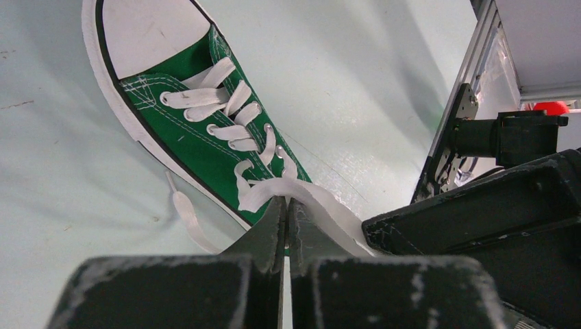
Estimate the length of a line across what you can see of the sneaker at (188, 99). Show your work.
Real span: about 8.7 cm
Endpoints: (131, 135), (241, 68)
Span in pixels = sqrt((241 - 131)^2 + (135 - 68)^2) = 129 px
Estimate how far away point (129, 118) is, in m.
0.187
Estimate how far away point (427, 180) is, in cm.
47.3
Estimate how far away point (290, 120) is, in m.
0.297
